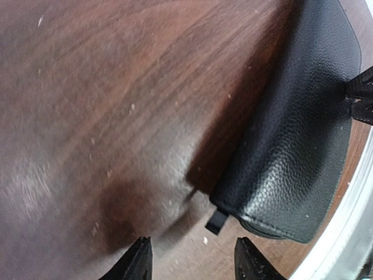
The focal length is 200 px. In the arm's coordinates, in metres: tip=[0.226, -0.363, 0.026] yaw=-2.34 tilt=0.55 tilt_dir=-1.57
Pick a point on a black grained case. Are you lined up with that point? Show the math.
Black grained case: pixel (297, 146)
Spot straight below the gripper: (180, 232)
Gap right in the picture: about 0.057 m
Gap up in the picture: about 0.052 m
Picture right, in the arm's axes = (cos(yaw), sin(yaw)) = (cos(-2.34), sin(-2.34)) = (-0.696, -0.718)
Picture up, in the arm's axes = (-sin(yaw), cos(yaw)) = (0.718, -0.696)
Move = gap right * picture right + gap up * picture up = 0.057 * (-0.696, -0.718) + 0.052 * (0.718, -0.696) = (-0.002, -0.077) m
Target = tip + move = (0.226, -0.363) + (-0.002, -0.077) = (0.224, -0.440) m
Distance to move = sqrt((-0.002)^2 + (-0.077)^2) = 0.077 m
Lined up (within 0.02 m)? 0.077 >= 0.02, so no
